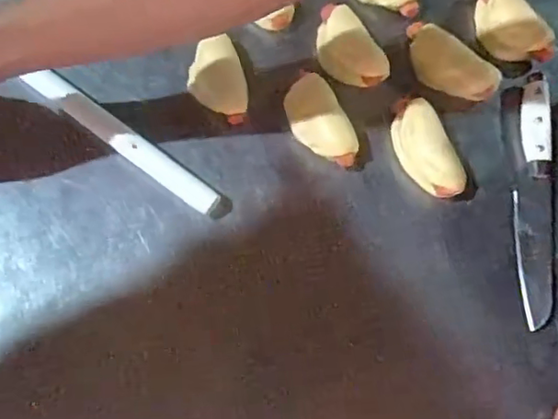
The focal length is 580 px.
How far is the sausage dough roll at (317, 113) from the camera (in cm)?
49.4
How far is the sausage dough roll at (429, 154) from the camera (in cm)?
48.0
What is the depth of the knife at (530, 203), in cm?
47.1
